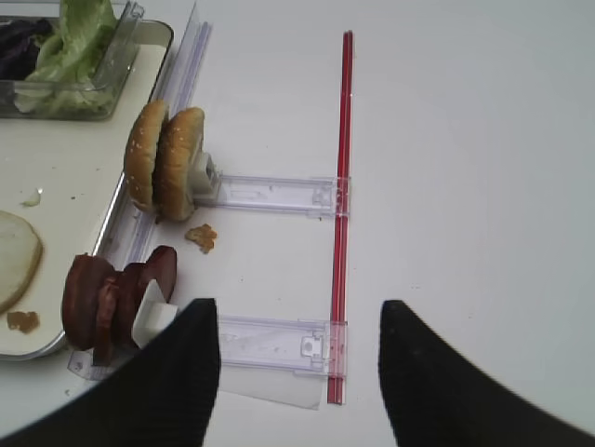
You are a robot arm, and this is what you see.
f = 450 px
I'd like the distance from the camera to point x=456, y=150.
~0.422 m
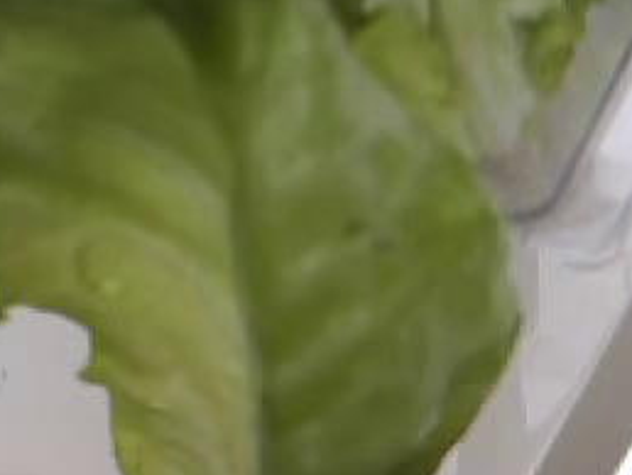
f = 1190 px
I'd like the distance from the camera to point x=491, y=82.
~0.214 m
